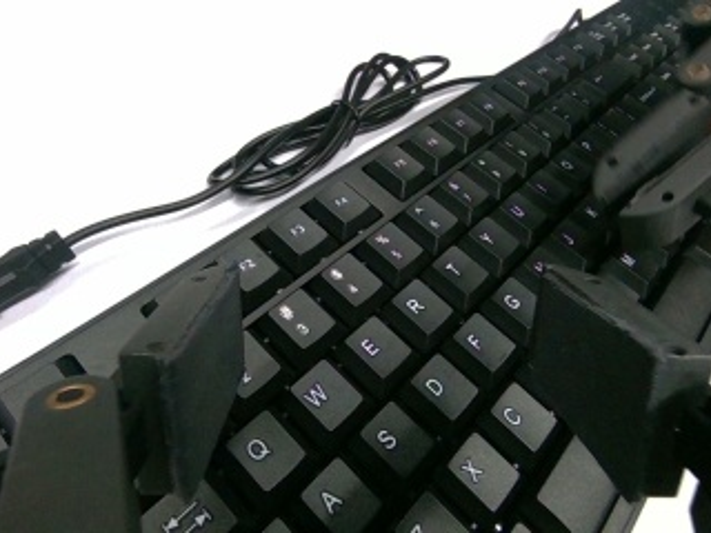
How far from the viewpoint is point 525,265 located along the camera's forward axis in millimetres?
150

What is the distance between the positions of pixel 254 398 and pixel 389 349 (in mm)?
36

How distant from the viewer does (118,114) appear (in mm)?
188

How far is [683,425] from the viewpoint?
0.212 ft

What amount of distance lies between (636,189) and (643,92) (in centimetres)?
11.8

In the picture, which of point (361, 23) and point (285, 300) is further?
point (361, 23)

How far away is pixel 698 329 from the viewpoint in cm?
15.1

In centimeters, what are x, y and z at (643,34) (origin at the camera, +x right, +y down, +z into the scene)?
(15.9, -12.8, 26.7)

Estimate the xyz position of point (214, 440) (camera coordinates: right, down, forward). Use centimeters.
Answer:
(-2.3, 2.9, 7.8)

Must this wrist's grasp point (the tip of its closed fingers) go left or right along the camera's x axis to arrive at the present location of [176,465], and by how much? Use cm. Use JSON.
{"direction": "left", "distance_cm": 3.2}

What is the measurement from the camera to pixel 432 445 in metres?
0.113

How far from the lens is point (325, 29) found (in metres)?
0.252

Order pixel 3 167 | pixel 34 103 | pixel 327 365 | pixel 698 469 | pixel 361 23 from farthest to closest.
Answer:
pixel 361 23 → pixel 34 103 → pixel 3 167 → pixel 327 365 → pixel 698 469

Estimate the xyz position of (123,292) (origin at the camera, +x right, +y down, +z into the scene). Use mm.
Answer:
(-70, 8, 144)

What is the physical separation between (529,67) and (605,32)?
2.83 inches

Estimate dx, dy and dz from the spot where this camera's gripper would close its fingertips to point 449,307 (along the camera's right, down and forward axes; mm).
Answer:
(19, 5, 25)

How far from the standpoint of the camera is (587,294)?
0.080m

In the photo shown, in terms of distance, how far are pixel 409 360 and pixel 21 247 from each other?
0.377 ft

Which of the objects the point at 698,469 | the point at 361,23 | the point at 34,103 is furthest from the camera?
the point at 361,23

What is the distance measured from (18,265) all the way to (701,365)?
0.512 feet

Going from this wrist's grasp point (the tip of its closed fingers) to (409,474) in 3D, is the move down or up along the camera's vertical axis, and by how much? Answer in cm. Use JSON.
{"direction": "down", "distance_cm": 4.0}

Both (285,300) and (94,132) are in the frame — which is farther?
(94,132)

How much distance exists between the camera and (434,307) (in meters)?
0.135

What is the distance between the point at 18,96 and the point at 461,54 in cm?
20.8

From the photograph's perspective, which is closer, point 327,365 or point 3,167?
point 327,365

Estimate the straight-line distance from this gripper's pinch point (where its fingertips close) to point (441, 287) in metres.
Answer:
0.034

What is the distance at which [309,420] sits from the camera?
11.1 cm
